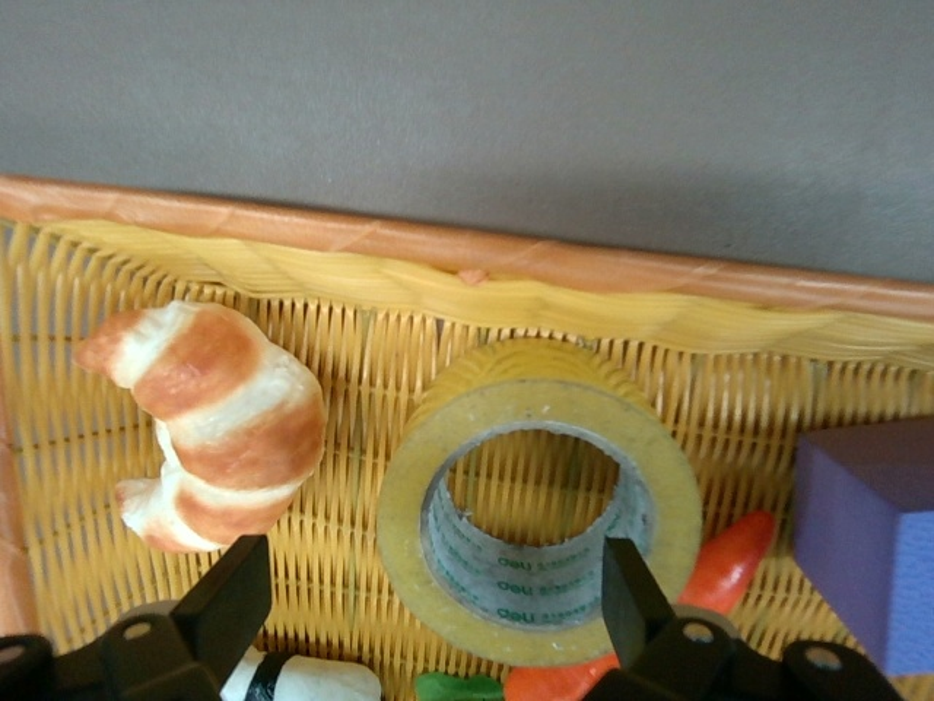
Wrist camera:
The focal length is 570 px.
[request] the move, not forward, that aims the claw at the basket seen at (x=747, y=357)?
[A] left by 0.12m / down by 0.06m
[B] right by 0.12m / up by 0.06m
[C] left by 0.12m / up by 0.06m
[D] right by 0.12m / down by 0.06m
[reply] [B] right by 0.12m / up by 0.06m
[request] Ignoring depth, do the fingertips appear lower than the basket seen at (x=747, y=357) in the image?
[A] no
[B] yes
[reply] [B] yes
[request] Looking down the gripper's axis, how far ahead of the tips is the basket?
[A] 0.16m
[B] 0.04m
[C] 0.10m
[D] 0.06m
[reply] [D] 0.06m
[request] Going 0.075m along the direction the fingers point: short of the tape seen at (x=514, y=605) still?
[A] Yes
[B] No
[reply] [B] No
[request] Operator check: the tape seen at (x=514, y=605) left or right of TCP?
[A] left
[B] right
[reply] [B] right
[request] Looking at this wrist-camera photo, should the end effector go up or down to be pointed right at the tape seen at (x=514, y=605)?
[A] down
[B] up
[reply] [A] down
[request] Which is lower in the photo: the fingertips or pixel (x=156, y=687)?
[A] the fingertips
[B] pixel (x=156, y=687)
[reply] [B] pixel (x=156, y=687)
